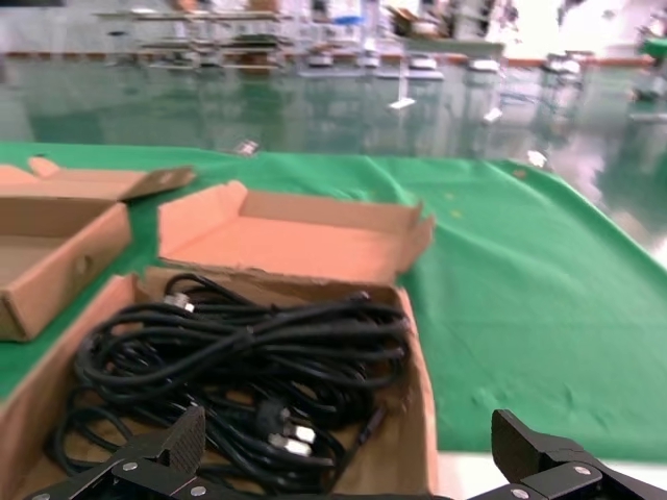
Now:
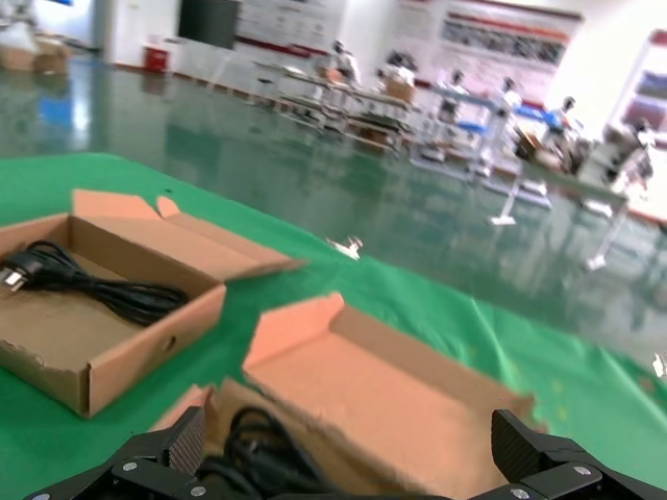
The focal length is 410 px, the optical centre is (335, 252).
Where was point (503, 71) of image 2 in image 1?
out of view
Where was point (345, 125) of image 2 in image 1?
[222, 57]
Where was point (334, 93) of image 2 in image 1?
[196, 24]
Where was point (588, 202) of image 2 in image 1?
[475, 63]
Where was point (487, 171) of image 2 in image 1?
[375, 61]
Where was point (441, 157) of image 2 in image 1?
[329, 61]
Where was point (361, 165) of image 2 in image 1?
[253, 93]
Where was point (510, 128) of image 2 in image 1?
[383, 10]
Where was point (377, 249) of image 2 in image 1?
hidden
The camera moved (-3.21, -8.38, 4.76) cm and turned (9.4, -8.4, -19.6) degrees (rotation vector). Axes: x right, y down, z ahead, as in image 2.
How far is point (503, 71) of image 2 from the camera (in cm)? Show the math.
Match in image 1: out of view, so can't triangulate
Estimated depth ≈ 451.2 cm
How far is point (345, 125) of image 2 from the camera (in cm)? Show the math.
Match in image 1: (222, 57)
Lens distortion: small
Corrected for the turn = (222, 57) rotated by (-9.4, 8.4, 19.6) degrees = (343, 122)
Disparity in y = 122 - 125 = -3 px, too small to triangulate
Estimated depth ≈ 512.9 cm
